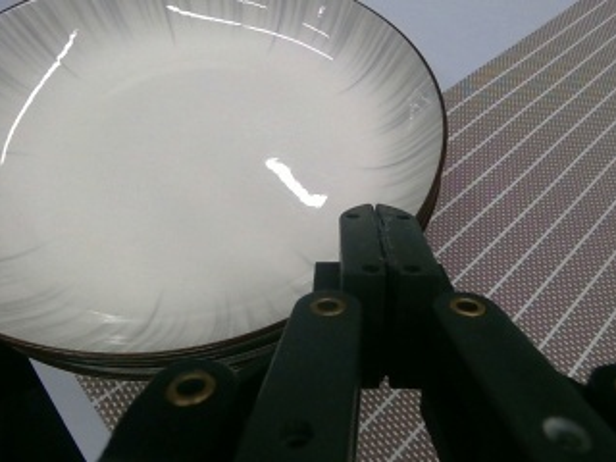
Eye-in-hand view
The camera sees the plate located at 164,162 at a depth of 19 centimeters.
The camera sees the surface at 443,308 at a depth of 7 centimeters.
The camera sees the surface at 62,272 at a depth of 16 centimeters.
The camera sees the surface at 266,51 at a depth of 22 centimeters.
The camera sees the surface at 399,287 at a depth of 8 centimeters.
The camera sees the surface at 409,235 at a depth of 9 centimeters.
